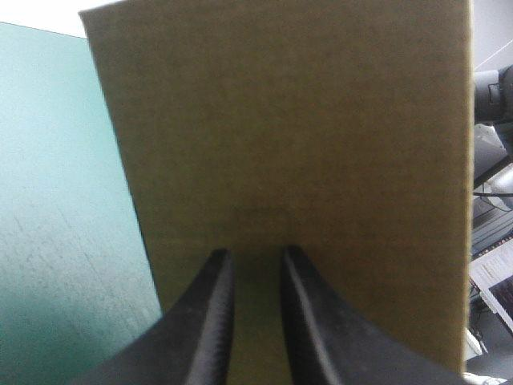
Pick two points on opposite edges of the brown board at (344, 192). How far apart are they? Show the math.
True size ≈ 10.1 cm
Endpoints: (131, 192), (470, 192)
Size in the image = 470 − 131 = 339 px
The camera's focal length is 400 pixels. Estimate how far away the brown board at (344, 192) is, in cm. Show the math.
Distance from the camera = focal length × true size / size in the image = 400 × 10.1 / 339 = 11.9 cm
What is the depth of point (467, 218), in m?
0.108
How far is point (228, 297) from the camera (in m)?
0.100
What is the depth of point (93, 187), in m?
0.470
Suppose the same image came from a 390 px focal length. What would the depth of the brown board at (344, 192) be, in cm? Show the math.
Distance from the camera = focal length × true size / size in the image = 390 × 10.1 / 339 = 11.6 cm
